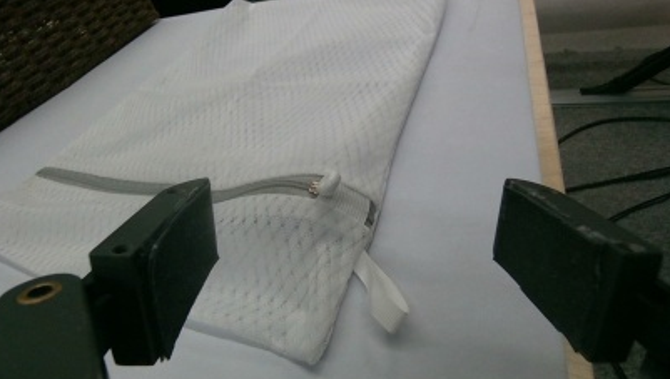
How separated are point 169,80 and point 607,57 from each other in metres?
1.609

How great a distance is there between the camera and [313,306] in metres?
0.149

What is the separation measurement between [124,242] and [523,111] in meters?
0.207

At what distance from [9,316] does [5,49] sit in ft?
1.503

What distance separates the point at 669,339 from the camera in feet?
0.200

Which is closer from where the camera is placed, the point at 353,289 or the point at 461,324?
the point at 461,324

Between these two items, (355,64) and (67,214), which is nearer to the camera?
(67,214)

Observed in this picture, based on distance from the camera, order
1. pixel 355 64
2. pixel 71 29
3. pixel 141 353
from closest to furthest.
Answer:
pixel 141 353 → pixel 355 64 → pixel 71 29

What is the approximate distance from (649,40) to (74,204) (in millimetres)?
1815

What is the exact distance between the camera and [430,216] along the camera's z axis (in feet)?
0.552

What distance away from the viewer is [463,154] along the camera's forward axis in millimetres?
191

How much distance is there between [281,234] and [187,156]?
12.1 cm

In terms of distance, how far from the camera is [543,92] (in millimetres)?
213

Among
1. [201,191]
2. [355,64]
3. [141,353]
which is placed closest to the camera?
[141,353]

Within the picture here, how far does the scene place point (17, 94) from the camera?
385 mm

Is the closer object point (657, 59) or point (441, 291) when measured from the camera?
point (441, 291)

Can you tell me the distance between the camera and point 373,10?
35.6cm

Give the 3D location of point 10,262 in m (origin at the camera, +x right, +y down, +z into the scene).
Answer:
(-0.201, 0.046, 0.223)

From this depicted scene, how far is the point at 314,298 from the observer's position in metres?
0.152

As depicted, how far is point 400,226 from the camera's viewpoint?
0.553 feet

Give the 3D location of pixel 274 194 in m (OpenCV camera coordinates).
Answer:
(-0.031, 0.003, 0.189)

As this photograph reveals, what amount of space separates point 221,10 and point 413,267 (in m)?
0.497

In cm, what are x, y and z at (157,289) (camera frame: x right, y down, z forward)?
(-3.4, 1.9, 6.9)
